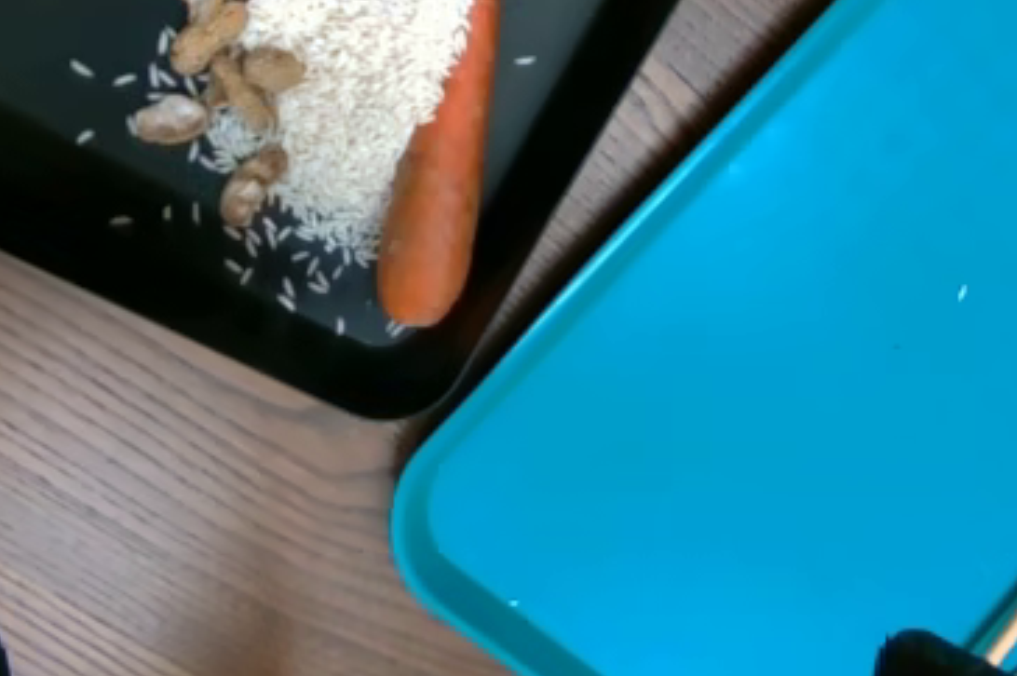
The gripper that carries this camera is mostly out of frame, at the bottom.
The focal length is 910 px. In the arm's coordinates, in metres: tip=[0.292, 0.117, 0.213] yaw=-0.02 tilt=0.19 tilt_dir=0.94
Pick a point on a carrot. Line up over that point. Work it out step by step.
Carrot: pixel (434, 202)
Spot straight below the gripper: (368, 252)
Error right in the picture ≈ 0.020 m
Error up in the picture ≈ 0.019 m
Picture right, in the arm's axes = (cos(yaw), sin(yaw)) = (cos(-0.02), sin(-0.02)) = (1.000, -0.020)
Picture up, in the arm's axes = (-sin(yaw), cos(yaw)) = (0.020, 1.000)
Move = error right × picture right + error up × picture up = 0.020 × (1.000, -0.020) + 0.019 × (0.020, 1.000) = (0.020, 0.019) m
Target = tip + move = (0.292, 0.117) + (0.020, 0.019) = (0.312, 0.136) m
Length of the move = √(0.020² + 0.019²) = 0.028 m
Lined up to begin with (within 0.02 m)? 0.028 ≥ 0.02, so no
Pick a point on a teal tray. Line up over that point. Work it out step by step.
Teal tray: pixel (976, 261)
Spot straight below the gripper: (368, 252)
Error right in the picture ≈ 0.216 m
Error up in the picture ≈ -0.006 m
Picture right, in the arm's axes = (cos(yaw), sin(yaw)) = (cos(-0.02), sin(-0.02)) = (1.000, -0.020)
Picture up, in the arm's axes = (-sin(yaw), cos(yaw)) = (0.020, 1.000)
Move = error right × picture right + error up × picture up = 0.216 × (1.000, -0.020) + (-0.006) × (0.020, 1.000) = (0.216, -0.010) m
Target = tip + move = (0.292, 0.117) + (0.216, -0.010) = (0.508, 0.107) m
Length of the move = √(0.216² + (-0.010)²) = 0.216 m
Lined up to begin with (within 0.02 m)? 0.216 ≥ 0.02, so no
